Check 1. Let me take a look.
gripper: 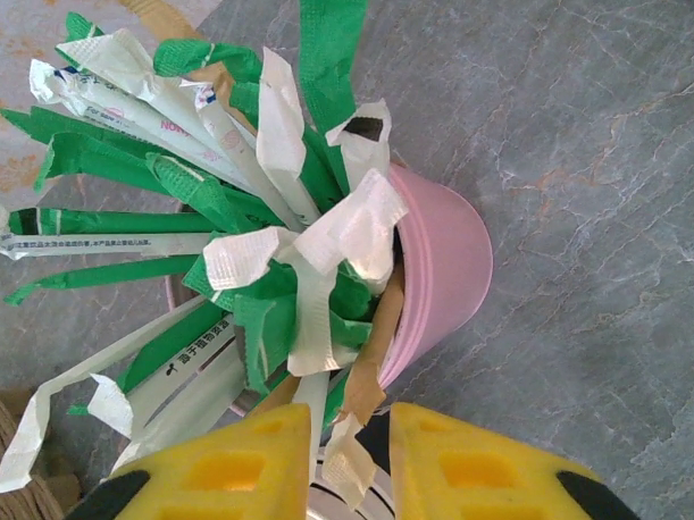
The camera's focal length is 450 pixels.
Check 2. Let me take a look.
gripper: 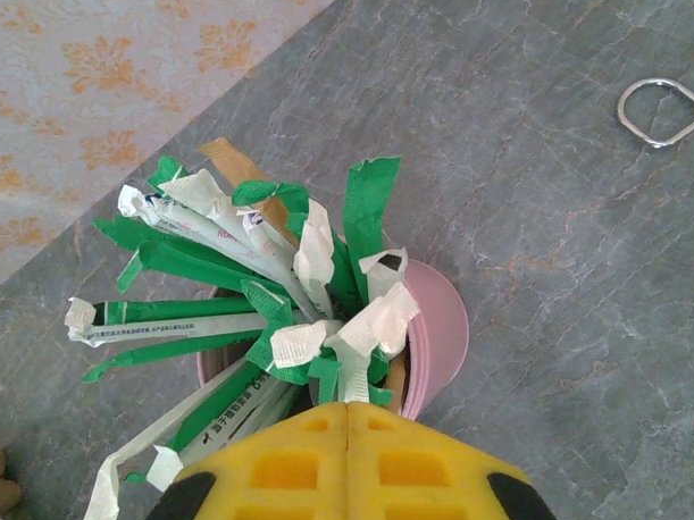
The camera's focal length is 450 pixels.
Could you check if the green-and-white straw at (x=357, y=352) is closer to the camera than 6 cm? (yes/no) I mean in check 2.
No
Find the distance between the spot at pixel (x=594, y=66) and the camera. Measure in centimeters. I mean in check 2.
Around 29.2 cm
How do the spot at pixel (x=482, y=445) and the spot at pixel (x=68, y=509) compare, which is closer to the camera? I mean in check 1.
The spot at pixel (x=482, y=445)
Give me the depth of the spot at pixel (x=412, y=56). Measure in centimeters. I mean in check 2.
Around 33.9 cm
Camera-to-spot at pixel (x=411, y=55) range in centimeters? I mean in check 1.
Around 28.9 cm
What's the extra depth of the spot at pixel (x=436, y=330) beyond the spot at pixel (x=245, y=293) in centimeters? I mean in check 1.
Around 9.0 cm
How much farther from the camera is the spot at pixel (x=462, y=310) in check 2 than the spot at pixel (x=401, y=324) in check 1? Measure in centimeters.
17.4 cm
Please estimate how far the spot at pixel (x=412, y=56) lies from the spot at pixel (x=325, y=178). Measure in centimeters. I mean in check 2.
Around 11.6 cm
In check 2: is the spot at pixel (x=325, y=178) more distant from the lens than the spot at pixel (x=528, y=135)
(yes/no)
Yes
